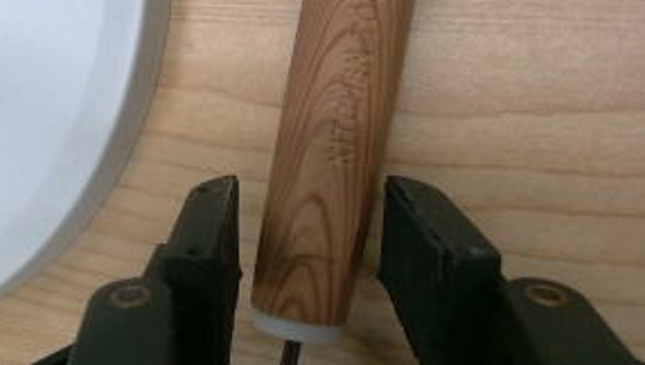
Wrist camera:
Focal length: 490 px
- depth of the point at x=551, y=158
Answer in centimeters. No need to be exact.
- 11 centimeters
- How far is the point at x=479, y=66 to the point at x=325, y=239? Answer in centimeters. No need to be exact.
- 5 centimeters
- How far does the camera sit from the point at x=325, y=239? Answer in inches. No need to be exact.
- 4 inches
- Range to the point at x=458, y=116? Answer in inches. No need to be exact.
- 5 inches
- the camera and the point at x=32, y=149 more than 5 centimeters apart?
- yes
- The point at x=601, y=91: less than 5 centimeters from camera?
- no
